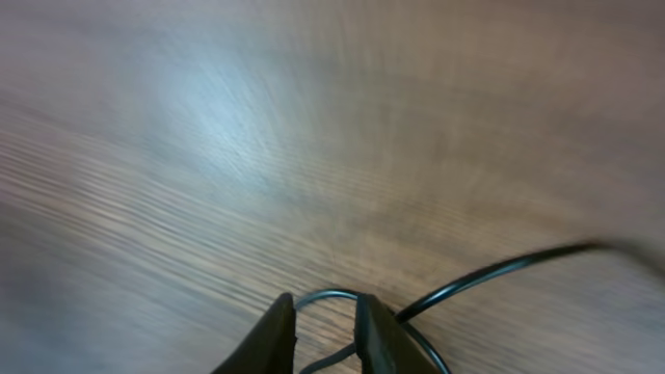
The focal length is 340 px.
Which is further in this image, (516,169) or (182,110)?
(182,110)

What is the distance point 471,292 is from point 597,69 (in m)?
0.086

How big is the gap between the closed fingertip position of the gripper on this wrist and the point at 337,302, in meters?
0.032

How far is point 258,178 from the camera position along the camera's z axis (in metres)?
0.134

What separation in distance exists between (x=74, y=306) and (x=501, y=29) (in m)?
0.209

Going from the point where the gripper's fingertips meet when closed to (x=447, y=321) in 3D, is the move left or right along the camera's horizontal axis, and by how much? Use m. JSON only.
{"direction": "right", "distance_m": 0.041}

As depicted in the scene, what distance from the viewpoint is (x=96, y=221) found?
150 mm

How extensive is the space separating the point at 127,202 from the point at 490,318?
15.2 cm

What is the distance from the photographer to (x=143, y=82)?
0.488 ft

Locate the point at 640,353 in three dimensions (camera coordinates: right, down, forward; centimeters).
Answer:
(9.7, 5.2, 10.4)

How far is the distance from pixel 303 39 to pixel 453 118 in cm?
6.6

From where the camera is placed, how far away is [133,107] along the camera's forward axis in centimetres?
14.9

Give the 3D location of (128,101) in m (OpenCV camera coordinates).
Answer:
(-0.090, -0.038, 0.150)

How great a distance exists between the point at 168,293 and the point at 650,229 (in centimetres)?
17.5

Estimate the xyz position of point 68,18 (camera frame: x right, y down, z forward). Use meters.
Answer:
(-0.125, -0.081, 0.160)

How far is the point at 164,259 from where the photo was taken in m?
0.141

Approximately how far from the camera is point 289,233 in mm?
130

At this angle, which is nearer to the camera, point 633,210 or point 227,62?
point 633,210

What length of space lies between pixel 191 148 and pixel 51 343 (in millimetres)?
111

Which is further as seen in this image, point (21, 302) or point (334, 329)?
point (21, 302)

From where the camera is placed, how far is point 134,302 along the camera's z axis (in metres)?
0.143

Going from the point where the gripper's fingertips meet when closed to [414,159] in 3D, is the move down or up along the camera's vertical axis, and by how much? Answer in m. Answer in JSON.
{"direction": "up", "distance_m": 0.045}

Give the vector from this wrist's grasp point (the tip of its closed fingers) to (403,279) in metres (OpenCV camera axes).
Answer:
(0.027, -0.001, 0.026)

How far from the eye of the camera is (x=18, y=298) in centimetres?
15.7

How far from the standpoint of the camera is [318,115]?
0.131 metres
